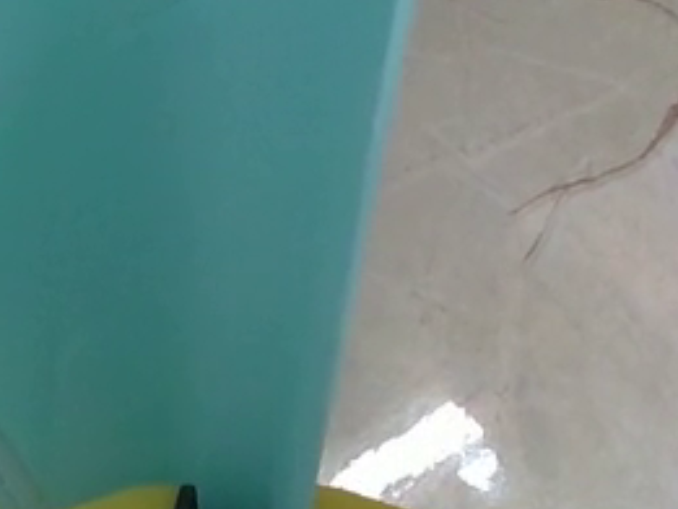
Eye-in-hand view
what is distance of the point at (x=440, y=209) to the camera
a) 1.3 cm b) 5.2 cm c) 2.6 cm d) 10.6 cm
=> d)
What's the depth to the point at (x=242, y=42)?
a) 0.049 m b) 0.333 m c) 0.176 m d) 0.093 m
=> d)
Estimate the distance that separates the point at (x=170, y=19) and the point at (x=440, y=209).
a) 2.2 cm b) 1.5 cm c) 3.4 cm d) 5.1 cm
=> c)
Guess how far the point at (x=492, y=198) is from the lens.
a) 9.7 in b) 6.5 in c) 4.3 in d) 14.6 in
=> c)
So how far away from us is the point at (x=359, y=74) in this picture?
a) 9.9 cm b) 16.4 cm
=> a)
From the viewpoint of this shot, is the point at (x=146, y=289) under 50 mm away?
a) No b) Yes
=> a)
